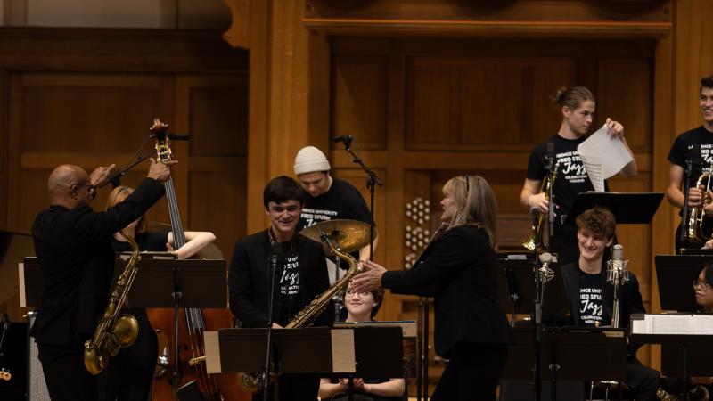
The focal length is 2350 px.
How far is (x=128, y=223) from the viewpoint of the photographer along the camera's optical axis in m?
13.6

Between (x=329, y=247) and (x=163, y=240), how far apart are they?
1825 millimetres

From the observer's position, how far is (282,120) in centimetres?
2084

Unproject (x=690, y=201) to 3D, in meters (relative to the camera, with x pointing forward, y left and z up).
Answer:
(17.22, -2.44, -0.01)

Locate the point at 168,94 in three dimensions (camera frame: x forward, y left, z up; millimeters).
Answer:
(23672, 1886, 1062)

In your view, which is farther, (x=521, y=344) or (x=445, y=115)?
(x=445, y=115)

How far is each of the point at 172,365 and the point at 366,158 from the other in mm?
6483

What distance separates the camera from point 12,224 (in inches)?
934

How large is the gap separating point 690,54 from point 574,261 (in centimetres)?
372

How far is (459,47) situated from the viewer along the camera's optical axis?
22.3 m

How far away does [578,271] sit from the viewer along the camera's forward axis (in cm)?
1684

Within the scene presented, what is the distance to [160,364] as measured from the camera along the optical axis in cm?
1647

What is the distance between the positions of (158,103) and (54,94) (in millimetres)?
1048

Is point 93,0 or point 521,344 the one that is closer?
point 521,344

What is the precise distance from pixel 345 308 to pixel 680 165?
281 centimetres

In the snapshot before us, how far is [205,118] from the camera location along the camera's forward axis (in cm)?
2366

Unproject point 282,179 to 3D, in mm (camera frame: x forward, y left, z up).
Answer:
(13750, 429, 122)

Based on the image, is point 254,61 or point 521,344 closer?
point 521,344

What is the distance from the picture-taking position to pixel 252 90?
830 inches

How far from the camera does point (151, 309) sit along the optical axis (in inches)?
636

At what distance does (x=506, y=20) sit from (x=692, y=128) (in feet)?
6.00
